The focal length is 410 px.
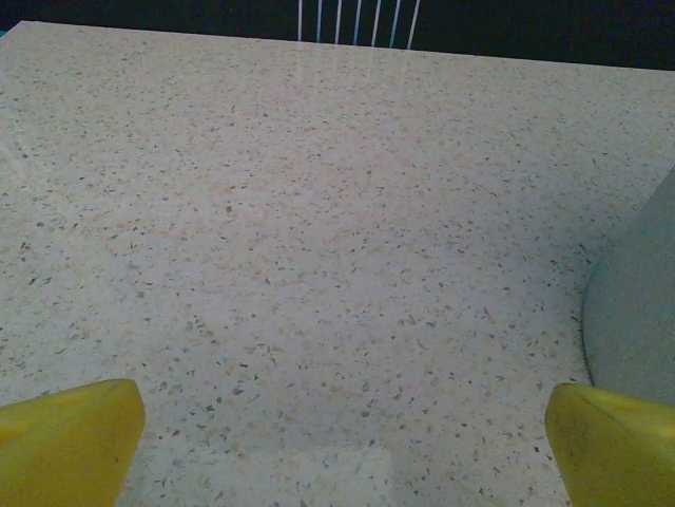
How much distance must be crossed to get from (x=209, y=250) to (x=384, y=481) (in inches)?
5.40

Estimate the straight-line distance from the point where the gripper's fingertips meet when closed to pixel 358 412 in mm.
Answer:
81

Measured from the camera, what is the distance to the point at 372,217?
24.5 centimetres

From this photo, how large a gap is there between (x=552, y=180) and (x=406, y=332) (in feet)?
0.575

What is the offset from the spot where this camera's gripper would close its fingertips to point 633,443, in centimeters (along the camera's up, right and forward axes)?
(0.3, 4.7, -2.7)

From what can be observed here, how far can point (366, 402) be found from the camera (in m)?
0.170

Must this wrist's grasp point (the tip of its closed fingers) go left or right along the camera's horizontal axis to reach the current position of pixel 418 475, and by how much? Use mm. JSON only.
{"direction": "right", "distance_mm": 29}

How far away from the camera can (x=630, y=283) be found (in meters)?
0.176

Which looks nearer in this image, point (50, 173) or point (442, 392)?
point (442, 392)

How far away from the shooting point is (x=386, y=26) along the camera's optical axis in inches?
15.72

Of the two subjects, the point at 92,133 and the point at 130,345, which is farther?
the point at 92,133

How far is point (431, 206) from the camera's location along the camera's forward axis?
0.843 feet

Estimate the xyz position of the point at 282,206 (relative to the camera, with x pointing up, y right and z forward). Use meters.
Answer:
(0.027, -0.033, 0.244)

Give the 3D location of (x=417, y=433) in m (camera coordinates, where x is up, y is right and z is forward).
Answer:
(-0.072, 0.032, 0.164)

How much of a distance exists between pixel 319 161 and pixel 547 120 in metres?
0.208

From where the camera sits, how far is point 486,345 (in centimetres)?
19.4

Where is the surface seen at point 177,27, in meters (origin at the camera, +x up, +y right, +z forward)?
(0.216, -0.154, 0.392)

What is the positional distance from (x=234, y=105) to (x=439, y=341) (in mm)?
234

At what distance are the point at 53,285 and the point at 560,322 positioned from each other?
25.0 centimetres

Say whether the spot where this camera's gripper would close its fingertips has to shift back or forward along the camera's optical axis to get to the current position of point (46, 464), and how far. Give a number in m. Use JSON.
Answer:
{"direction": "back", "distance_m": 0.027}

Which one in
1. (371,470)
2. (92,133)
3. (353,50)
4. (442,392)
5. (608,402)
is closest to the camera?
(608,402)

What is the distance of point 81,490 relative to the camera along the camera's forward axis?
7.4cm

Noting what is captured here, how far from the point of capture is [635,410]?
0.075m

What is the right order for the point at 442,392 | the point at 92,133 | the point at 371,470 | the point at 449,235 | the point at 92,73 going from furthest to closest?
the point at 92,73
the point at 92,133
the point at 449,235
the point at 442,392
the point at 371,470

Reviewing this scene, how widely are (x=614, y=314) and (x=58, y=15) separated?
50.1cm

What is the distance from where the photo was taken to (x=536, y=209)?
26.4 cm
